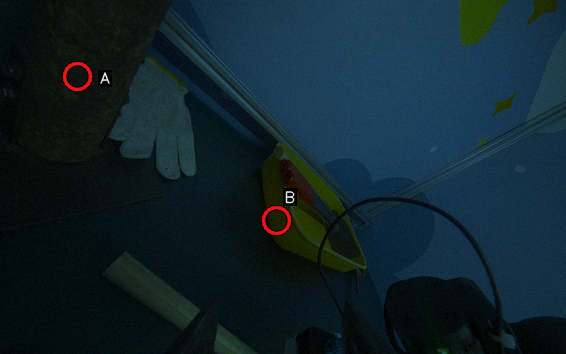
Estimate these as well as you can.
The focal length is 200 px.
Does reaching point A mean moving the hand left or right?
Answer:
left
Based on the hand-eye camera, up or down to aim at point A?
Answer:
up
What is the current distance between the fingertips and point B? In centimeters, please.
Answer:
23.9 cm
